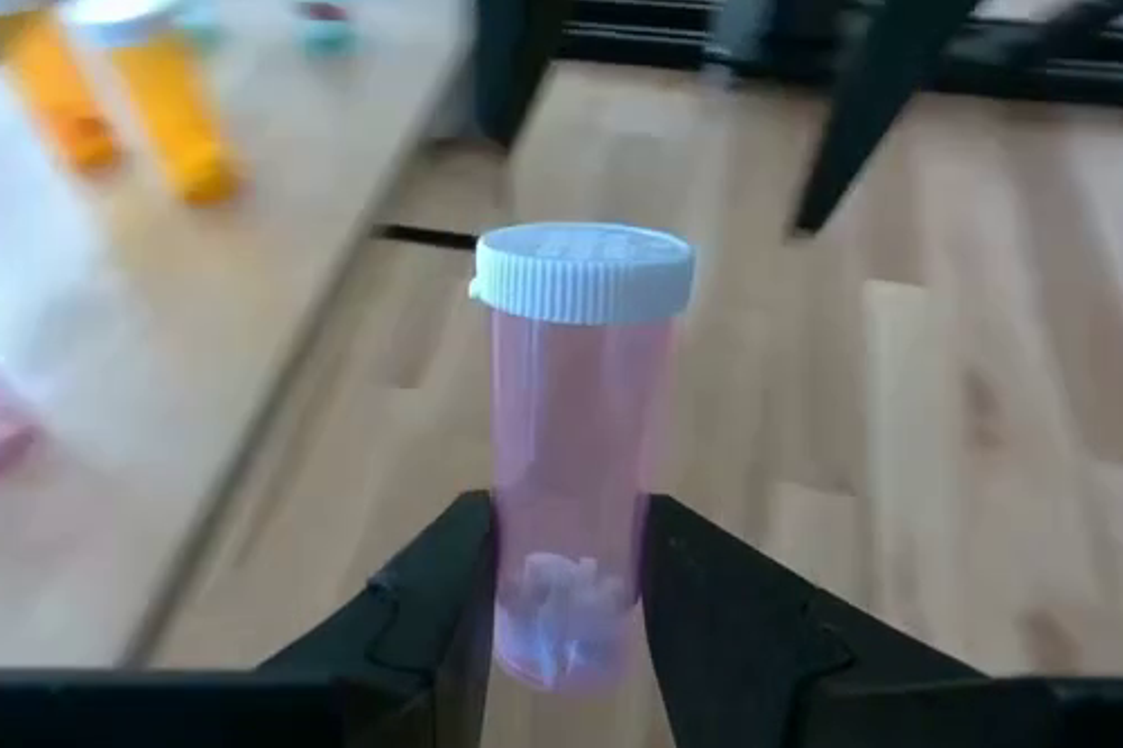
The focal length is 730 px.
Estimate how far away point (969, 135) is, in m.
0.478
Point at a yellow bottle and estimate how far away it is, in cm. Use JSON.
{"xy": [156, 41], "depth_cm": 19.9}
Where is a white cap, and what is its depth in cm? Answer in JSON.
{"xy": [564, 272], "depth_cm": 8.1}
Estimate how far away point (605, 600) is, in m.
0.101
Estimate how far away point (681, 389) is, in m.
0.367
